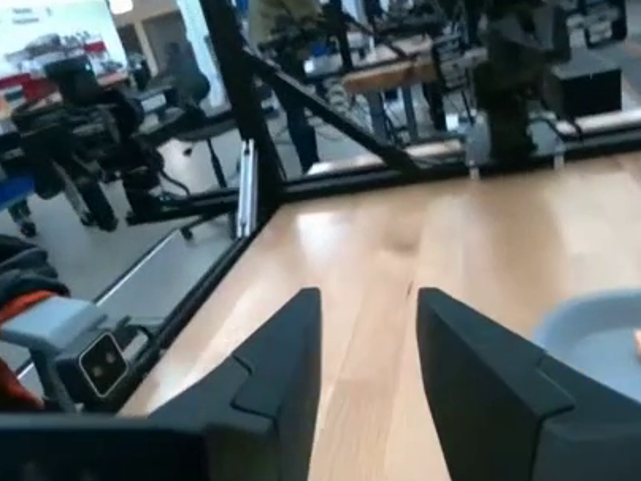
How far into the scene is pixel (x=346, y=472), counting from the camera? I need it in mm. Roughly is fine. Answer in JSON.
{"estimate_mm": 314}
Pixel (x=483, y=184) closer than 300 mm to the lens? Answer in JSON.
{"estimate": false}
What is the direct line distance between pixel (x=272, y=151) and pixel (x=583, y=138)? I need it in mm. Roughly is fine. Answer in JSON.
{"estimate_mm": 446}
So how much further back is pixel (x=583, y=138) than pixel (x=289, y=362), then? I need it in mm. Roughly is fine. Answer in JSON.
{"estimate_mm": 620}
Can you tell me which is farther away, pixel (x=598, y=413) or pixel (x=486, y=170)? Answer in JSON.
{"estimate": "pixel (x=486, y=170)"}
What's the z-distance of pixel (x=272, y=151) from the camera? I need it in mm. Roughly is fine. Answer in JSON.
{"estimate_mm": 797}
